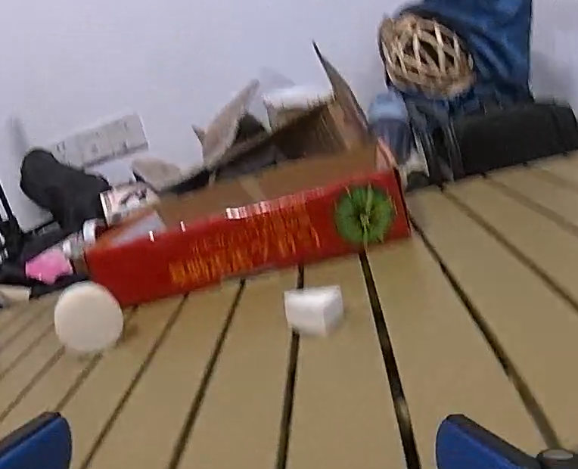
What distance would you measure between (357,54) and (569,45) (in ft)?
1.780

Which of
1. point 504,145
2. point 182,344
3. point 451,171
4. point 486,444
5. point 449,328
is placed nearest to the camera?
point 486,444

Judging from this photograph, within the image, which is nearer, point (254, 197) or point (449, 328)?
point (449, 328)

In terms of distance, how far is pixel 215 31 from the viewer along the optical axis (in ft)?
4.154

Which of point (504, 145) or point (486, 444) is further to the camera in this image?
point (504, 145)

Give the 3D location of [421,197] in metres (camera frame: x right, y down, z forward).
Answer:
(0.166, -0.048, 0.691)

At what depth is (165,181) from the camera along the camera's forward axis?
3.134ft

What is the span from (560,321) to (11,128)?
1403 mm

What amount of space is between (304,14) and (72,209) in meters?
0.697

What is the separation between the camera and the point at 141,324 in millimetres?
524

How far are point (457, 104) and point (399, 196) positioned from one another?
642 millimetres

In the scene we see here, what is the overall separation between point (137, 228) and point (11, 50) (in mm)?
910

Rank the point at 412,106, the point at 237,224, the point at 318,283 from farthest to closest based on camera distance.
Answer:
the point at 412,106, the point at 237,224, the point at 318,283

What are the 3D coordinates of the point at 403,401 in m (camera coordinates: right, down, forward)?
(0.060, 0.085, 0.277)

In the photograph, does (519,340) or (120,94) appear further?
(120,94)

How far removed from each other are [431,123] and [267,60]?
64.0 cm

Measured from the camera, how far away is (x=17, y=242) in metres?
1.076

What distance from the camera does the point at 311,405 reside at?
0.977ft

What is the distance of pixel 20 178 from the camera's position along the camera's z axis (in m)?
1.297

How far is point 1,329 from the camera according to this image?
0.684 m

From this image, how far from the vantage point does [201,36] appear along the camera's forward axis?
49.98 inches

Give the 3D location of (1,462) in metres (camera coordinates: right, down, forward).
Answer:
(-0.055, 0.043, 0.091)

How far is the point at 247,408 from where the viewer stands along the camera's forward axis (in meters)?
0.315
